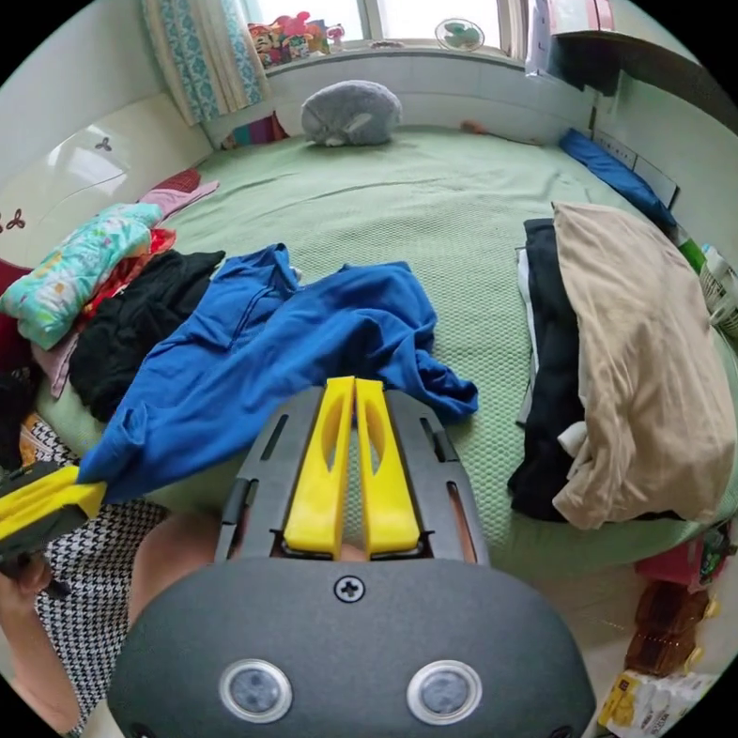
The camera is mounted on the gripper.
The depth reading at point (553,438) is 0.182 m.
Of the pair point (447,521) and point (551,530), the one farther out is point (551,530).
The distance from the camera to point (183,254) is 0.473 m.
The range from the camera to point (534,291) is 0.272 m.
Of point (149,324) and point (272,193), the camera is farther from point (272,193).
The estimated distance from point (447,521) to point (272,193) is 0.790 m.
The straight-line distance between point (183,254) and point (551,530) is 0.784 m.
